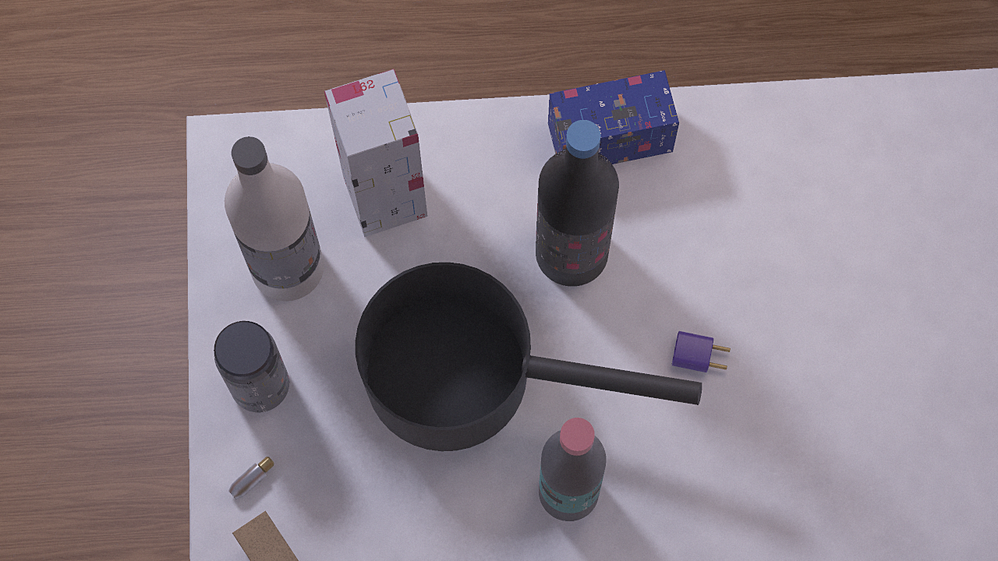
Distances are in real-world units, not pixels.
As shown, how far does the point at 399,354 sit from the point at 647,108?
356 millimetres

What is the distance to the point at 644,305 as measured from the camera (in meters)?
1.864

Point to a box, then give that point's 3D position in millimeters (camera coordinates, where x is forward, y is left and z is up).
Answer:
[378,152], at (1701, 113, 120)

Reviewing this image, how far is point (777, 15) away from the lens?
300.3cm

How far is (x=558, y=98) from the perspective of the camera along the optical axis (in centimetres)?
185.6

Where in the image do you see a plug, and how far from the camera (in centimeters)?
[695, 352], 182.7 centimeters

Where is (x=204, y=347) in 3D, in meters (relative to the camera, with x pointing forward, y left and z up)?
(1.851, 0.300, -0.068)

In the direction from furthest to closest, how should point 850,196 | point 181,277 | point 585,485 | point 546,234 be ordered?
1. point 181,277
2. point 850,196
3. point 546,234
4. point 585,485

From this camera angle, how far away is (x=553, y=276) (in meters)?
1.860

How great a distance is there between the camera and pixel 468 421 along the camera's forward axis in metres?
1.820

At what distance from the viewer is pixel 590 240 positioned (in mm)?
1748

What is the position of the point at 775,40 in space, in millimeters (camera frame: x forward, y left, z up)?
(2988, -455, 396)

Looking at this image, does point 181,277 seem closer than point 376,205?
No

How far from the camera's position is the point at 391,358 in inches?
72.52

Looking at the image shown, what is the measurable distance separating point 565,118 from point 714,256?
21.2 cm

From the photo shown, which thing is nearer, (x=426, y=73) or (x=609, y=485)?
(x=609, y=485)

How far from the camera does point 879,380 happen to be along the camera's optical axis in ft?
6.026

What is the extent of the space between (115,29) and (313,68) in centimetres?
33.6

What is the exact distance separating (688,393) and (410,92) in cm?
135.9
